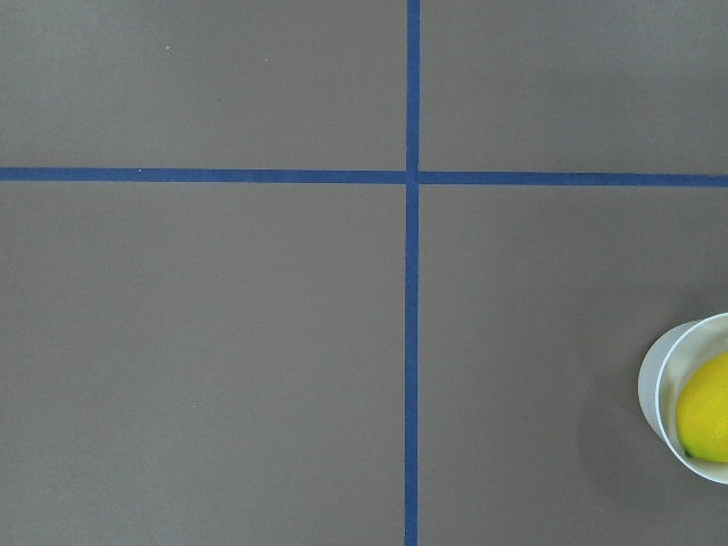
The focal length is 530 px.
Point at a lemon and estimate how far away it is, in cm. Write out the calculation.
Location: (701, 415)
Edge pixels: (701, 366), (701, 457)
Apparent span = 457 - 366 = 91 px
Physical span ~ 6.4 cm
Depth = focal length * physical span / apparent span = 530 * 6.4 / 91 = 37.3 cm
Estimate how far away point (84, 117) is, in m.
0.40
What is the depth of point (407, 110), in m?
0.41
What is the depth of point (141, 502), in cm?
39.9
